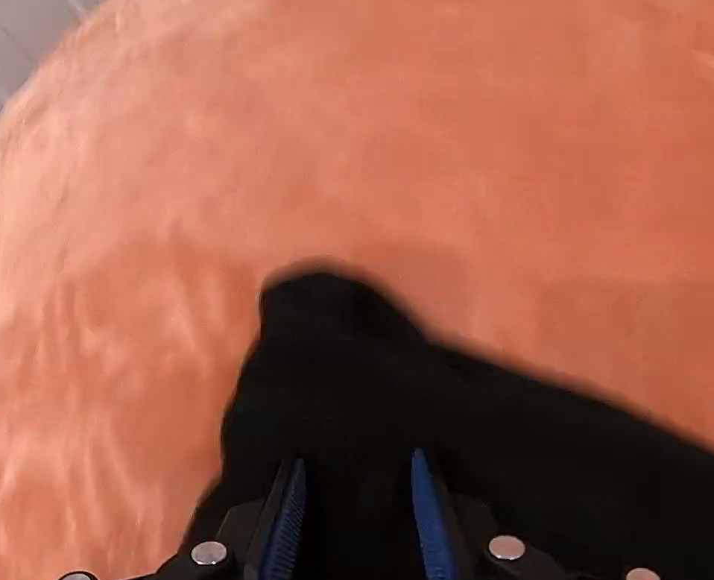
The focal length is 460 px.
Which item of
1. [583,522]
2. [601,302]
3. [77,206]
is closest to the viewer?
[583,522]

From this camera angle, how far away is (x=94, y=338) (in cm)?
20.8

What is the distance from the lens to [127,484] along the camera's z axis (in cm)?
16.1

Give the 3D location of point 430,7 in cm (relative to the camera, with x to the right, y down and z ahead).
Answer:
(5.0, -20.1, 27.5)

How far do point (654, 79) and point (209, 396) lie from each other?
0.27m

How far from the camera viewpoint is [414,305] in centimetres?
16.5

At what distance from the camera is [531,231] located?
16.7 centimetres

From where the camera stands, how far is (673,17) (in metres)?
0.22

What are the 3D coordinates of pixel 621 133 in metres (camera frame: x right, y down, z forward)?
(0.121, -0.076, 0.178)

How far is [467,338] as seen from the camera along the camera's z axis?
152mm

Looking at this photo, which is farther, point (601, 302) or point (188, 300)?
point (188, 300)

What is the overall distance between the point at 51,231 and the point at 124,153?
0.08 metres

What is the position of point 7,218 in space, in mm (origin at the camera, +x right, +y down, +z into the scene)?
(-314, -76, 322)

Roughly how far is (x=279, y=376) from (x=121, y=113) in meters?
0.31

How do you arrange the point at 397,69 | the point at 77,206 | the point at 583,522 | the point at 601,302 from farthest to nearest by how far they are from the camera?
the point at 77,206, the point at 397,69, the point at 601,302, the point at 583,522

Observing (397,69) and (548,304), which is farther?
(397,69)

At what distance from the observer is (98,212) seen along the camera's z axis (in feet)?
0.87

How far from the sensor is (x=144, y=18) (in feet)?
1.54

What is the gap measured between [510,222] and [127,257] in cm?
19.4

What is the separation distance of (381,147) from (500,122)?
2.29 inches

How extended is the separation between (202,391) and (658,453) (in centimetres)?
16.5

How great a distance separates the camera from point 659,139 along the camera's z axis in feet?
0.56

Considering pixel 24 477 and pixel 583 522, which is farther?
pixel 24 477
